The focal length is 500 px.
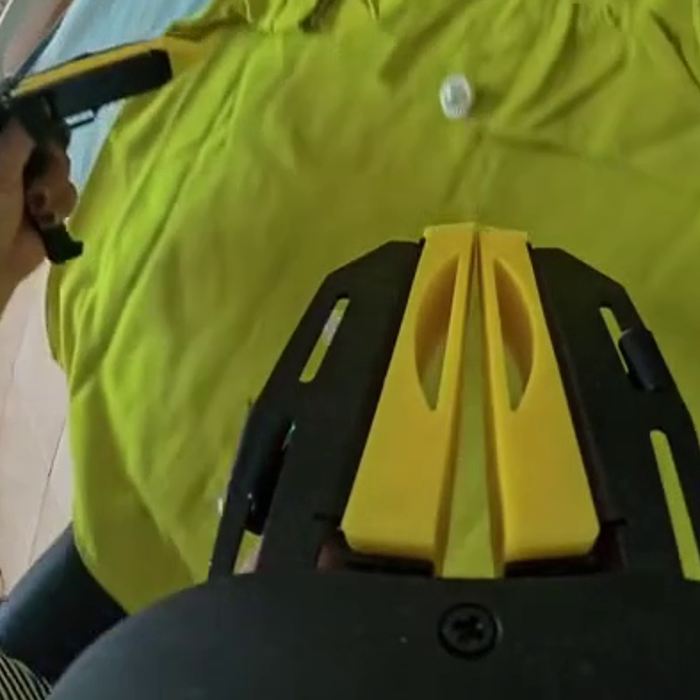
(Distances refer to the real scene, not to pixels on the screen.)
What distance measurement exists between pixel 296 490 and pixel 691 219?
18.7 cm

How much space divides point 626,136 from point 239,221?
24.3 cm

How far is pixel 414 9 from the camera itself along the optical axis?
24.8cm

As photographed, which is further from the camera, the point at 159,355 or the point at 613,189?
the point at 159,355

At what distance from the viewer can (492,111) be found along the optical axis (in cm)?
21.9

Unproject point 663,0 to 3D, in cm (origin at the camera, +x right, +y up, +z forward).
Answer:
(14.3, 16.2, 16.3)

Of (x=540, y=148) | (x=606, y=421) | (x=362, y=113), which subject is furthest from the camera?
(x=362, y=113)

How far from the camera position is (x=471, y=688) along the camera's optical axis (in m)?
0.046

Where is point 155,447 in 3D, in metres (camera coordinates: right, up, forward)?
(-0.142, -0.073, 0.358)

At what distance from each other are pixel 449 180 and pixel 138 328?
0.899ft

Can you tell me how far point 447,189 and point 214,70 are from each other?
0.254 metres

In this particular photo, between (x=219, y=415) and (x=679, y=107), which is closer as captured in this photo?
(x=679, y=107)

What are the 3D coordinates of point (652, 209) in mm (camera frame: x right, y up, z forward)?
(126, 56, 176)

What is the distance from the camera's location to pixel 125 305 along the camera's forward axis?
0.402 metres

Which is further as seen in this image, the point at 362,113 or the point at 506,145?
the point at 362,113

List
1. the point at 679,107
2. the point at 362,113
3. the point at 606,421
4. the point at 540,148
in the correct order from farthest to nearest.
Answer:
the point at 362,113, the point at 540,148, the point at 679,107, the point at 606,421

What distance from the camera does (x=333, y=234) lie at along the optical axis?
0.275 m

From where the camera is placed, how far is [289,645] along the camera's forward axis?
0.172 feet

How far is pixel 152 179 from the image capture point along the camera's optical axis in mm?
400

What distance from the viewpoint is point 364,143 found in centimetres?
26.8

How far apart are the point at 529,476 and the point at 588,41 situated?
222 mm

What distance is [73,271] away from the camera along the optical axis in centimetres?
46.9

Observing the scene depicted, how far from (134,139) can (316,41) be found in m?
0.211
